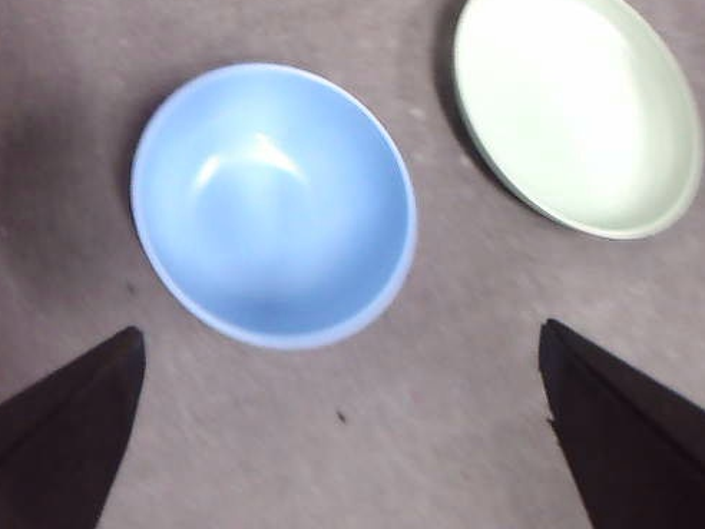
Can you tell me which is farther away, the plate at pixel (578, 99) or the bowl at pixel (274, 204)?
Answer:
plate
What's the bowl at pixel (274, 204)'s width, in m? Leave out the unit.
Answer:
0.140
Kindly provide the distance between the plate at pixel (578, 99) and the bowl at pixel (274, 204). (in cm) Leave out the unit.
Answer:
24.9
